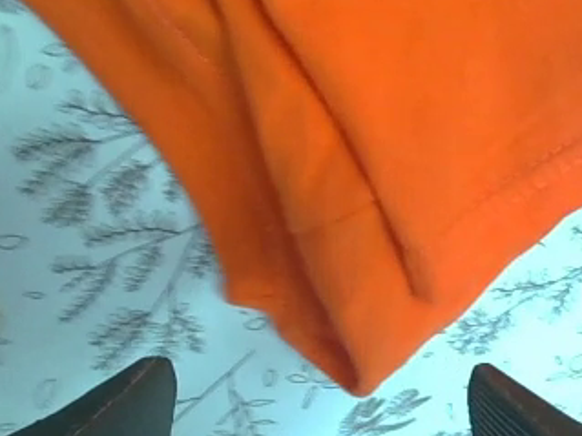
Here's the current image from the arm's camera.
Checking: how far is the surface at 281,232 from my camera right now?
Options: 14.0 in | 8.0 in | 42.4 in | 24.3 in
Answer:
8.0 in
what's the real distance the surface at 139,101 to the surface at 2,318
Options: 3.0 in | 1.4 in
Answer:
3.0 in
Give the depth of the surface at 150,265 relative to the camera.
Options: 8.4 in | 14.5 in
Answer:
8.4 in
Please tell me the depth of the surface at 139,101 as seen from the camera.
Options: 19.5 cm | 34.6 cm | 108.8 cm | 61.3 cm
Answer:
19.5 cm
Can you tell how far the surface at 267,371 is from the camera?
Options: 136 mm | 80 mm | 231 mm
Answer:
231 mm
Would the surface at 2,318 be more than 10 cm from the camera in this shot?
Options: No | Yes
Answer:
Yes
